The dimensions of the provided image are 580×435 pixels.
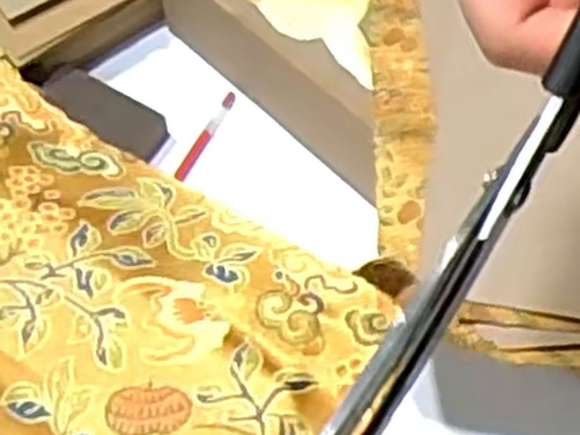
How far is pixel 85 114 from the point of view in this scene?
0.73 metres

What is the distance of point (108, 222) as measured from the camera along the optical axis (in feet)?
0.78

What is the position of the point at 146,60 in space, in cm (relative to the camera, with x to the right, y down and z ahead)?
(-11.7, -12.9, 79.3)

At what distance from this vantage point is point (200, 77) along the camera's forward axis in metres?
0.78

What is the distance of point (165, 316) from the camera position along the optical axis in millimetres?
222

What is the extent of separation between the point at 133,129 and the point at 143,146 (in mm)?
17

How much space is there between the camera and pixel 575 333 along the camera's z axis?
0.56 m

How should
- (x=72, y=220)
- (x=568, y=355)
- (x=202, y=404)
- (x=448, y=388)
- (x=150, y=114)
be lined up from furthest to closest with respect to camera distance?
(x=150, y=114) → (x=448, y=388) → (x=568, y=355) → (x=72, y=220) → (x=202, y=404)

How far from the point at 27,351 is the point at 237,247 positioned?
0.180 ft

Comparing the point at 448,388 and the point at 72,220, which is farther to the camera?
the point at 448,388

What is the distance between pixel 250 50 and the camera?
27.53 inches

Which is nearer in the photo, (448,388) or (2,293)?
(2,293)

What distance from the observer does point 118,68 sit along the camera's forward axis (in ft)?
2.56

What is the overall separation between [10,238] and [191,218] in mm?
44

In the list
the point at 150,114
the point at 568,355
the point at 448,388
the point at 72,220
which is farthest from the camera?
the point at 150,114

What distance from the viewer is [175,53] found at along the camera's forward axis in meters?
0.80

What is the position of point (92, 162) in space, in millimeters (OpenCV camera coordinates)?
(-51, -14, 254)

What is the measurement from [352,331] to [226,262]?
1.41 inches

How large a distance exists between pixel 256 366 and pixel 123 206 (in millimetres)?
56

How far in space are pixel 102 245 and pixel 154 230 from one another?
0.01m

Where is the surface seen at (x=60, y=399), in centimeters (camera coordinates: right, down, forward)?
(-4.9, 3.9, 21.1)

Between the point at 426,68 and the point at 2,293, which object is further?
the point at 426,68

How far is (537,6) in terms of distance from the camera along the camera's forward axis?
0.877ft
